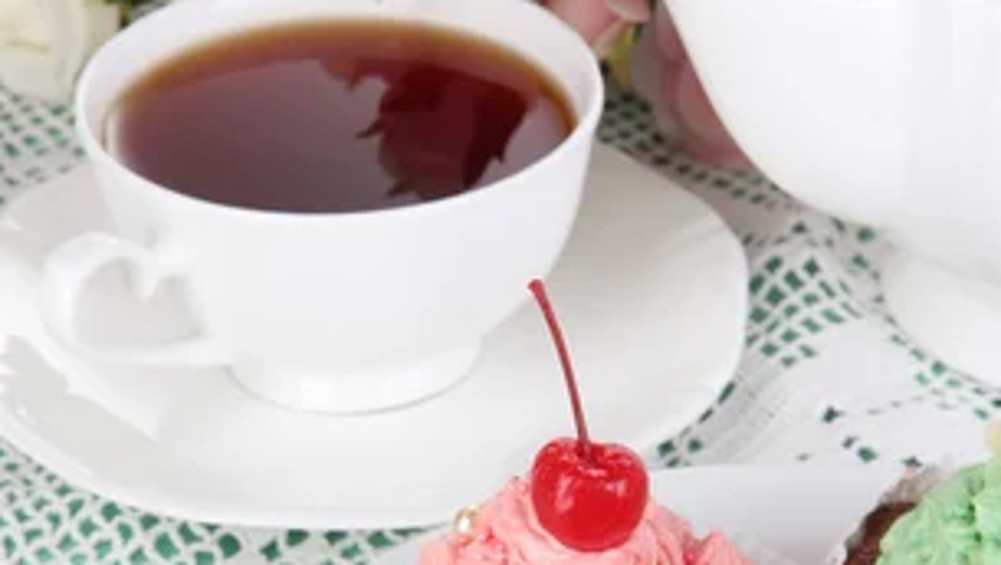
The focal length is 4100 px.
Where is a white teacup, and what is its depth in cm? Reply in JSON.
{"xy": [329, 264], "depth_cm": 75.0}
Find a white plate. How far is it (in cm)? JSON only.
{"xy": [356, 464], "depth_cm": 76.1}
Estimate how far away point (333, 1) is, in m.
0.81
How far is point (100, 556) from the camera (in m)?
0.76
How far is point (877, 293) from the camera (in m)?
0.83
